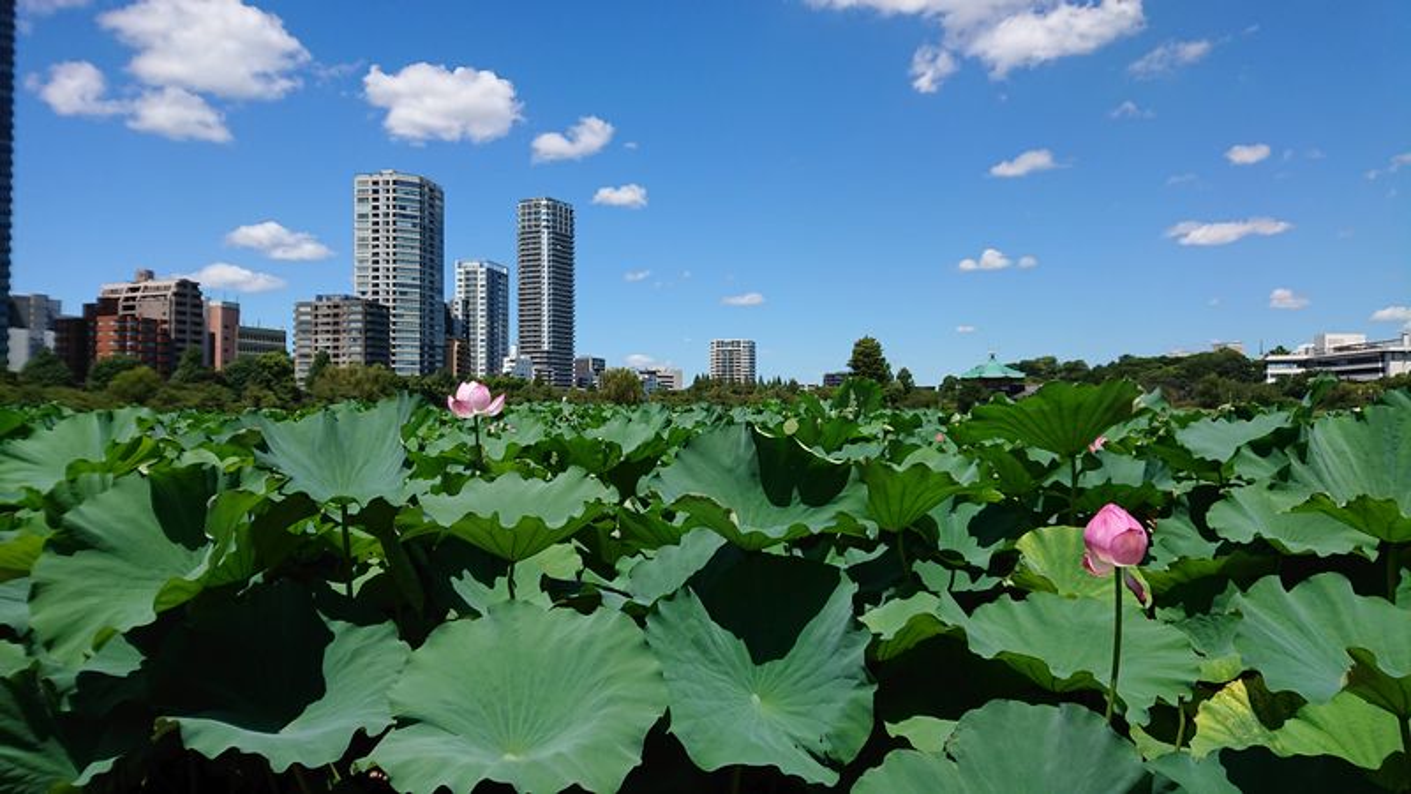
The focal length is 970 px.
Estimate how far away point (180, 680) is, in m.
2.226
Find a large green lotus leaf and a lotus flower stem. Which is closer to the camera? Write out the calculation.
Large green lotus leaf: pixel (276, 678), depth ≈ 230.1 cm
Lotus flower stem: pixel (1115, 646), depth ≈ 204.0 cm
Compare the depths: 204.0 < 230.1
Answer: lotus flower stem
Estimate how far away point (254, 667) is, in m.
2.297
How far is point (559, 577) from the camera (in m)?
2.883
